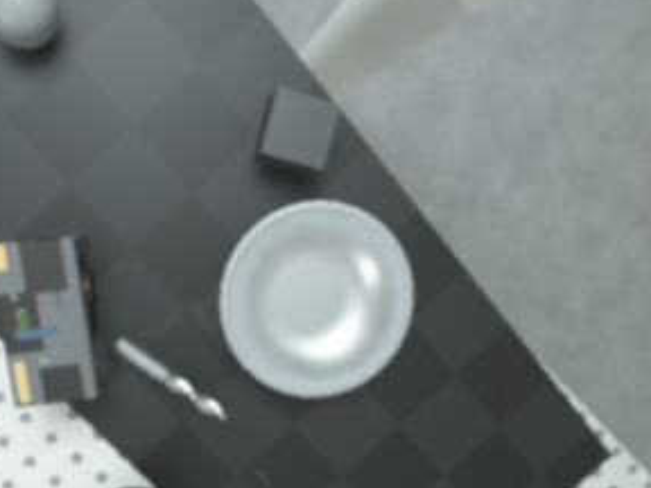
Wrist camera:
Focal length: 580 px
lens-to-bowl at <317, 299> distance:
37.8 cm
lens-to-cube at <294, 132> distance:
33.5 cm
the cube at <294, 132>–the bowl at <317, 299> distance:
10.8 cm
